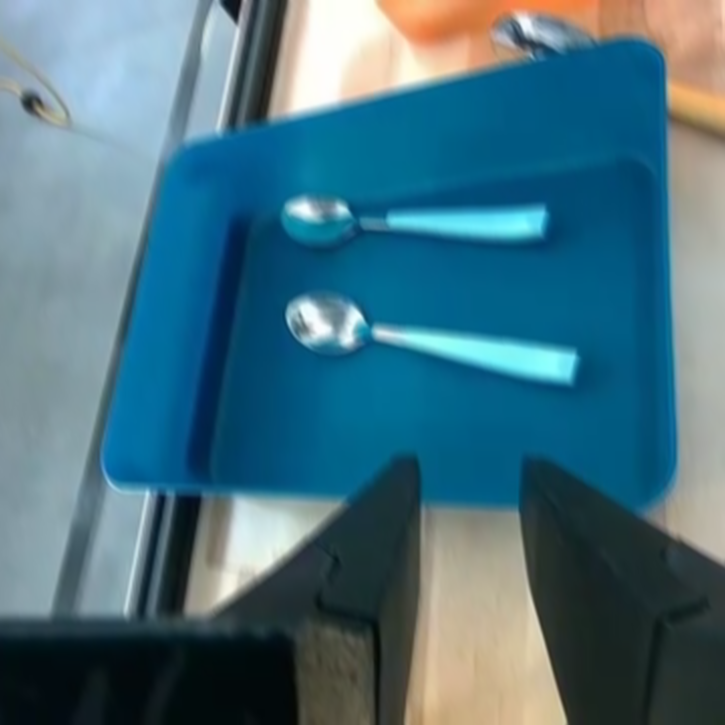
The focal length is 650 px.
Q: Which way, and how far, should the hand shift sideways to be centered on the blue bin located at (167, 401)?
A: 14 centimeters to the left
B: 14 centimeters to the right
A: A
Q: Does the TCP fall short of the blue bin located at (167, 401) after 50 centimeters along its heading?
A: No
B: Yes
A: A
